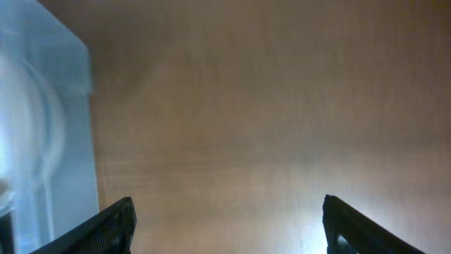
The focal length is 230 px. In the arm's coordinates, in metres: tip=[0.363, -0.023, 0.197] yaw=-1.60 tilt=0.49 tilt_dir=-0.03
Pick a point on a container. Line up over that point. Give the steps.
Container: at (48, 106)
Spot straight below the gripper: (224, 163)
Offset right in the image ≈ -0.190 m
Offset up in the image ≈ 0.064 m
Image right, in the arm's axes = (cos(yaw), sin(yaw)) = (cos(-1.60), sin(-1.60)) = (-0.029, -1.000)
Image up, in the arm's axes = (-sin(yaw), cos(yaw)) = (1.000, -0.029)
Move = offset right × image right + offset up × image up = -0.190 × (-0.029, -1.000) + 0.064 × (1.000, -0.029) = (0.070, 0.188) m
Goal = tip + move = (0.363, -0.023) + (0.070, 0.188) = (0.433, 0.165) m
Distance to move = √(0.070² + 0.188²) = 0.201 m
Lined up before moving (within 0.02 m)? 0.201 ≥ 0.02, so no
